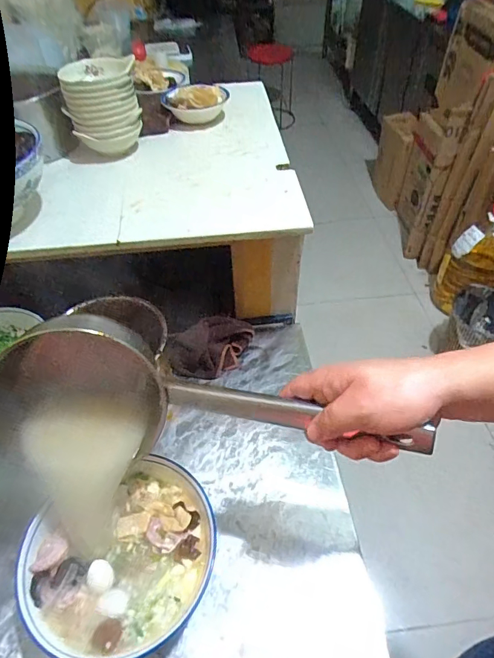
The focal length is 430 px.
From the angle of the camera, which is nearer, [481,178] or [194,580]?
[194,580]

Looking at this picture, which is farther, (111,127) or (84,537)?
(111,127)

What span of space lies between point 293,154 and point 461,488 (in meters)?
2.059

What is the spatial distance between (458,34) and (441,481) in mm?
1515

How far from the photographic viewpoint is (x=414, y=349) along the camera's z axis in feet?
5.945

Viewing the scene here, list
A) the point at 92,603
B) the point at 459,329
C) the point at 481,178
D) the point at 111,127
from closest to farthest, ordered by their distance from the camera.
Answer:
the point at 92,603 < the point at 111,127 < the point at 459,329 < the point at 481,178

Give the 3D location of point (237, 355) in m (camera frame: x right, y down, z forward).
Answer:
(-0.017, 0.045, 0.717)

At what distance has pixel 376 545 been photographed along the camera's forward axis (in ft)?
4.002

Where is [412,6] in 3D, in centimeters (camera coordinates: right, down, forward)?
(87.3, -169.6, 225.7)

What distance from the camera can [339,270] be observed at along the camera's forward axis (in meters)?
1.958

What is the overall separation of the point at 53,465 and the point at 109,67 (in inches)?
23.85

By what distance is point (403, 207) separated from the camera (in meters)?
1.916

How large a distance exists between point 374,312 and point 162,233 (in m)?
1.430

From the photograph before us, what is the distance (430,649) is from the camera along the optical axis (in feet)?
3.472

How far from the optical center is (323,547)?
1.755ft

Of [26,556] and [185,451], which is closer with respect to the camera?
[26,556]

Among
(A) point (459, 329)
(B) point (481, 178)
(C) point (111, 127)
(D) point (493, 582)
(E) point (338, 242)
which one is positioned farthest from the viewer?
(E) point (338, 242)

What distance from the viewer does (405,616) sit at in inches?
43.49

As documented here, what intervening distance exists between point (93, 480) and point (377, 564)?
1.029m

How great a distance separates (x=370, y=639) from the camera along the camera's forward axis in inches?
18.67

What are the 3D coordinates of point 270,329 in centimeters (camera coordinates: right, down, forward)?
(4.2, 0.2, 76.1)

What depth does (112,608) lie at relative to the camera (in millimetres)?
425

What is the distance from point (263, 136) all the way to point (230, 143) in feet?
0.200
